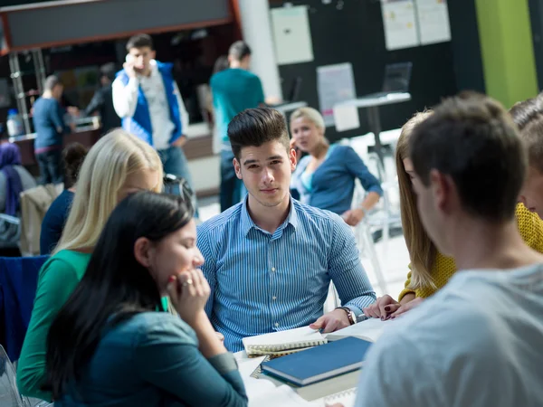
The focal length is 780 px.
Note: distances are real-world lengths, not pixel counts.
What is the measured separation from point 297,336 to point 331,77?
9.08m

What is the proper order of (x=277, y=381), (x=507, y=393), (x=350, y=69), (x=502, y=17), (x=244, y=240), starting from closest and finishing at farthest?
(x=507, y=393), (x=277, y=381), (x=244, y=240), (x=502, y=17), (x=350, y=69)

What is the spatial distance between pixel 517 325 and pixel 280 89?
31.4ft

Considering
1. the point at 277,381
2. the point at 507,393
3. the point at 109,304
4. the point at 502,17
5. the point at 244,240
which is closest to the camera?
the point at 507,393

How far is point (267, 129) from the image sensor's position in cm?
257

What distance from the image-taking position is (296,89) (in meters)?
9.34

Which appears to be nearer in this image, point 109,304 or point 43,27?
point 109,304

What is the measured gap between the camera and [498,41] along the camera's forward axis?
30.7 ft

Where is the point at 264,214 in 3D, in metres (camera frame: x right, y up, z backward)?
(-0.02, -0.04, -2.54)

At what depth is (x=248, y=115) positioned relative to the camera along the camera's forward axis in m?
2.58

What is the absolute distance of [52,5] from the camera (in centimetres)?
961

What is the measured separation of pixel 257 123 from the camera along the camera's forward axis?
2.56 metres

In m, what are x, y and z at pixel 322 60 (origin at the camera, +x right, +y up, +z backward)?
(0.71, 1.99, -10.78)

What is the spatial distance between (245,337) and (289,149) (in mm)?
720

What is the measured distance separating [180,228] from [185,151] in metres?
8.53

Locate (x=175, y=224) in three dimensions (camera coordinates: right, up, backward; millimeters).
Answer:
(-188, -41, -1519)

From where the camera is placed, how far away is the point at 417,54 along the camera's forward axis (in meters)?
11.2

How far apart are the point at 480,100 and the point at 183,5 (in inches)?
366

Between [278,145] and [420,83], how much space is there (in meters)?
9.14

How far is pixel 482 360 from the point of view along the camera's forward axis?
103cm

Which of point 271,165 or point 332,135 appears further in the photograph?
point 332,135

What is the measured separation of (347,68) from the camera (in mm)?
10906

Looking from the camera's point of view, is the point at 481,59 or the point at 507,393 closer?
the point at 507,393
